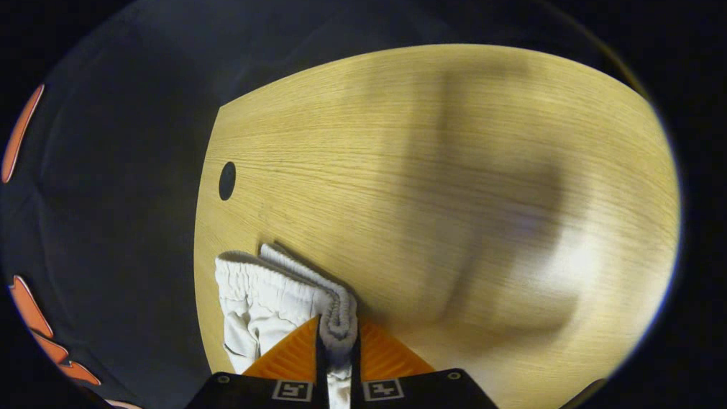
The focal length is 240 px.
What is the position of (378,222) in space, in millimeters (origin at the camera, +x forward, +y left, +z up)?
(137, -9, -12)

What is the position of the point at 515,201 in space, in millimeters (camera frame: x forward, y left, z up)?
(96, -75, 3)

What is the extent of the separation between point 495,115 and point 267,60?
1.316ft

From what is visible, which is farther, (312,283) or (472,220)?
(312,283)

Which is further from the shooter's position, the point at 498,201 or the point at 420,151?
the point at 420,151

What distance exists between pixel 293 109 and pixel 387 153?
0.410 ft

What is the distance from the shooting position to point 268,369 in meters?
0.069

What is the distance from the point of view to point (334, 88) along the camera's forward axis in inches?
6.86

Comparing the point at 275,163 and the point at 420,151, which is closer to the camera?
the point at 420,151

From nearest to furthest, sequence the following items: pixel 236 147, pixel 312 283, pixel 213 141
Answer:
pixel 312 283
pixel 236 147
pixel 213 141

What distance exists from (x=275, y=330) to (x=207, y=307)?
270mm

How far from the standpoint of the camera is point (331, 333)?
0.104 m

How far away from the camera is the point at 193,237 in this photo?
337 millimetres

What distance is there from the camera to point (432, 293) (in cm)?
11.3

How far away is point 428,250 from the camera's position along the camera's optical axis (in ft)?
0.388

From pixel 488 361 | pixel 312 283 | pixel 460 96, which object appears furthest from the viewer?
pixel 312 283

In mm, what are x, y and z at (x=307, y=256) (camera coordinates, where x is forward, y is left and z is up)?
(168, 42, -45)

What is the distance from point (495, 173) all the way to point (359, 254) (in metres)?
0.096

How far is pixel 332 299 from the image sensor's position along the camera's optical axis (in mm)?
135

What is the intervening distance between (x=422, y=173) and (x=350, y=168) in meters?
0.051

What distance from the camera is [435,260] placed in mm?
116

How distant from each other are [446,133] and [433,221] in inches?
2.21

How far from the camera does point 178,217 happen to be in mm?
303
